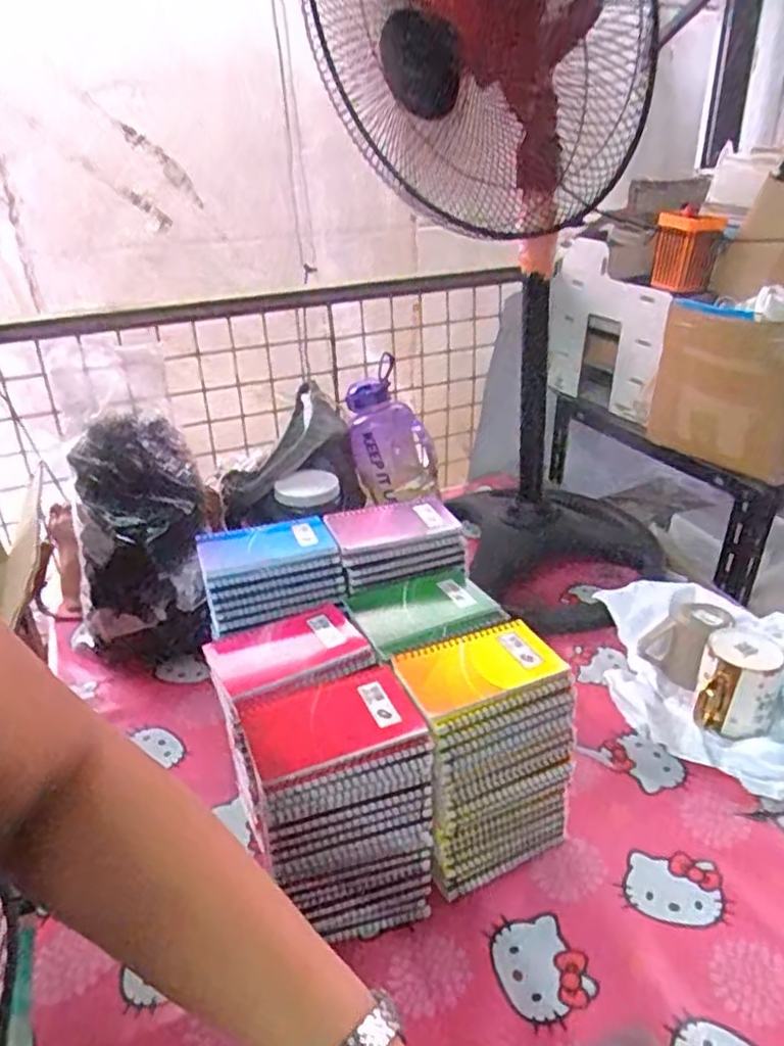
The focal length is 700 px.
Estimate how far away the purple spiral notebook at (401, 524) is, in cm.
75.3
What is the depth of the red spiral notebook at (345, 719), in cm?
56.8
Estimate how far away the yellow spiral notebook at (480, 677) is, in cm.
61.4
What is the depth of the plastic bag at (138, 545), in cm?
87.9
